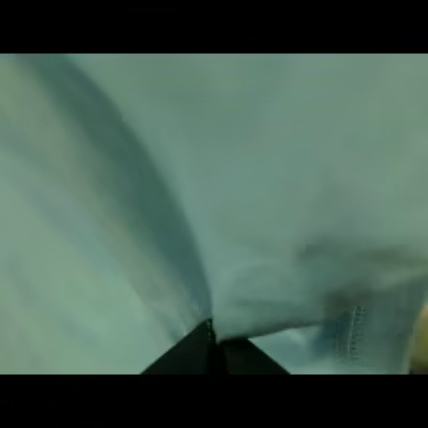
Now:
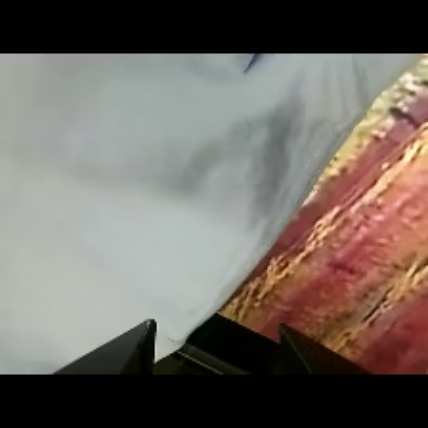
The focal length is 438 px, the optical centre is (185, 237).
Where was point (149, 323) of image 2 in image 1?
on the gripper
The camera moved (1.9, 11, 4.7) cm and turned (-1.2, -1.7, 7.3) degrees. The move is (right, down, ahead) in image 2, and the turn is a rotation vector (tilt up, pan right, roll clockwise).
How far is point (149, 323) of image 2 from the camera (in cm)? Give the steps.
In image 1: it moves with the camera, so can't triangulate
Depth ~ 19.0 cm
